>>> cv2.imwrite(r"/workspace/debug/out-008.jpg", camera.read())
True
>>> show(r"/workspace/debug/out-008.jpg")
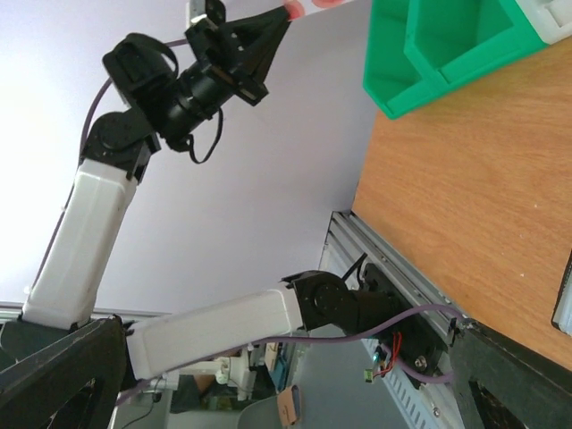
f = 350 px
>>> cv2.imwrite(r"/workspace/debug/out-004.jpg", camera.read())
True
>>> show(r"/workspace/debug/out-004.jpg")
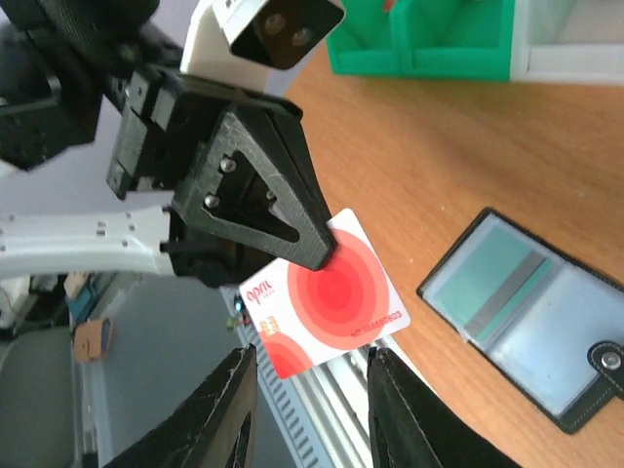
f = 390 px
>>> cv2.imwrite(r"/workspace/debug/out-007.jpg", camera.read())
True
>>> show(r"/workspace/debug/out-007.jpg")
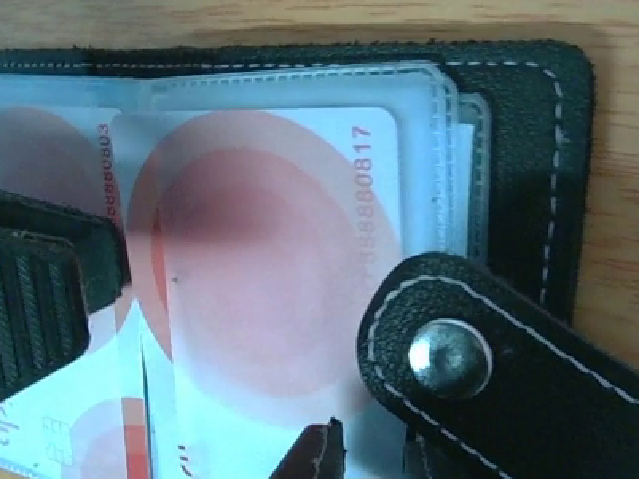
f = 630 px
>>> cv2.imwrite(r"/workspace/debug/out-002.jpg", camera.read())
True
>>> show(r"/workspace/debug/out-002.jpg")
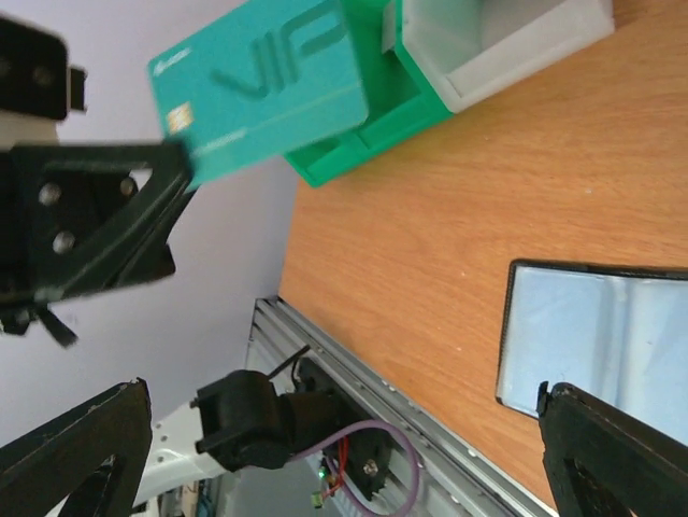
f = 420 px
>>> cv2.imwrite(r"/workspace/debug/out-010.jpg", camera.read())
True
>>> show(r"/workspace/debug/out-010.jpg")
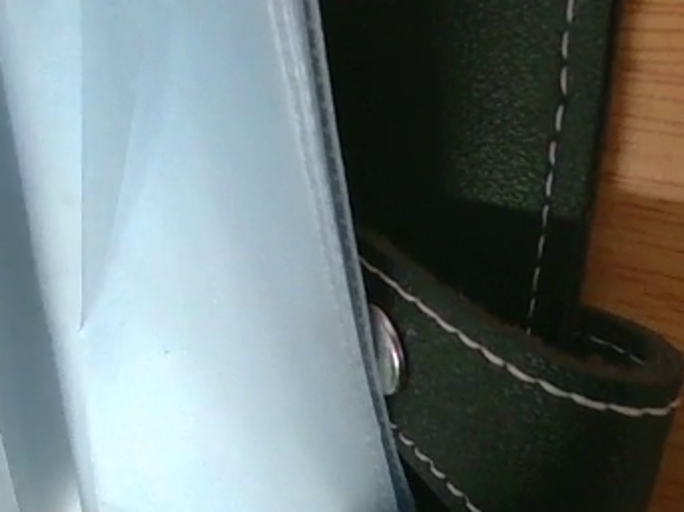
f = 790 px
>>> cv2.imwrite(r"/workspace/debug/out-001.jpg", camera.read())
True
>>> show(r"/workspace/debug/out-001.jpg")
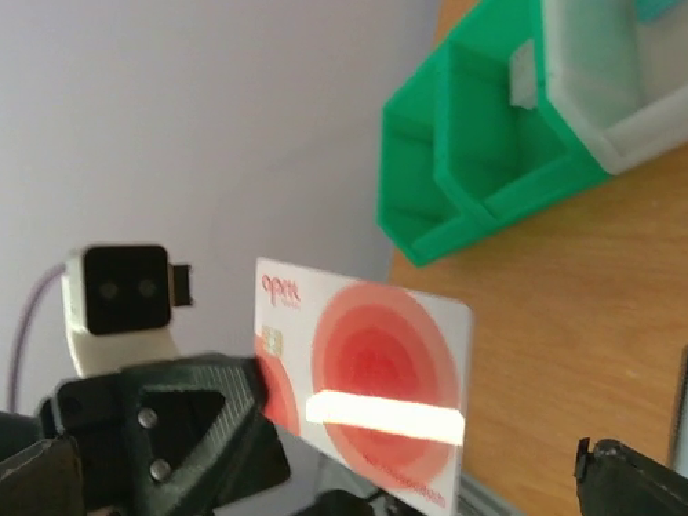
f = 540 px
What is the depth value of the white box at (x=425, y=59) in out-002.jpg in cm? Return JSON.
{"answer_cm": 31.2}
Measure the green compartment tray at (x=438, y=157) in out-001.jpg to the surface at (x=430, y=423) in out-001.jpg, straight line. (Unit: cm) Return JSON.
{"answer_cm": 36.4}
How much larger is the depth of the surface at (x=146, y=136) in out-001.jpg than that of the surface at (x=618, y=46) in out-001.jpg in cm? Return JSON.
{"answer_cm": 25.8}
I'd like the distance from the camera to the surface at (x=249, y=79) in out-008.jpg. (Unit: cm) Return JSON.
{"answer_cm": 39.4}
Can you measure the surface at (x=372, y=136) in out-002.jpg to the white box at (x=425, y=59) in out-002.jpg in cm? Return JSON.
{"answer_cm": 10.3}
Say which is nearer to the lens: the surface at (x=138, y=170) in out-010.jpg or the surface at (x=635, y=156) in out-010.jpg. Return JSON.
{"answer": "surface at (x=635, y=156) in out-010.jpg"}
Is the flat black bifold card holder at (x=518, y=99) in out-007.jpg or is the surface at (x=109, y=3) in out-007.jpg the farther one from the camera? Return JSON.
{"answer": "surface at (x=109, y=3) in out-007.jpg"}
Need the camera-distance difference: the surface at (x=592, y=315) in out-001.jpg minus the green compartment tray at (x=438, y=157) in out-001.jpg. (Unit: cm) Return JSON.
{"answer_cm": -7.6}
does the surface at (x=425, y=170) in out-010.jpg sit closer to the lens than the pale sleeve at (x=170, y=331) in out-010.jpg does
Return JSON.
{"answer": true}
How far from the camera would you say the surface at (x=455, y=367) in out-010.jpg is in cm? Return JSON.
{"answer_cm": 6.8}
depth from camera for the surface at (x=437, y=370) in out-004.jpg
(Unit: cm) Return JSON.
{"answer_cm": 33.5}
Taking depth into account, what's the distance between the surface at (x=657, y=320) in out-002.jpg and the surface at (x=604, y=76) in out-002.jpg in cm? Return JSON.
{"answer_cm": 15.2}
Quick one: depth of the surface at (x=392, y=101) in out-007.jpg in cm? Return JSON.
{"answer_cm": 8.2}
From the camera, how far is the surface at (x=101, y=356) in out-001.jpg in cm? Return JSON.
{"answer_cm": 23.9}
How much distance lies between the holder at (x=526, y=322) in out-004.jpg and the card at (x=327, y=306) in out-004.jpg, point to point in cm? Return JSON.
{"answer_cm": 20.3}
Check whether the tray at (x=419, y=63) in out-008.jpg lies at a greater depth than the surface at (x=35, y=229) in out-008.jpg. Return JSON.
{"answer": false}
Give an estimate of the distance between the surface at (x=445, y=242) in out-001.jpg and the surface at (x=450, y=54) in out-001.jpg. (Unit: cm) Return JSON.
{"answer_cm": 16.7}
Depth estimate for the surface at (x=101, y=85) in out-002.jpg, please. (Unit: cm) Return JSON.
{"answer_cm": 56.4}
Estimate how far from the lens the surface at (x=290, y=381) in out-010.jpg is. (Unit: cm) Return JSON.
{"answer_cm": 8.6}
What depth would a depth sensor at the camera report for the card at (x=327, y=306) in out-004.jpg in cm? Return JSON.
{"answer_cm": 17.2}
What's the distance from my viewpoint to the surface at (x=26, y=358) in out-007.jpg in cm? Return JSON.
{"answer_cm": 8.2}
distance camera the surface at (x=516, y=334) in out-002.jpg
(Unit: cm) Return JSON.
{"answer_cm": 28.7}
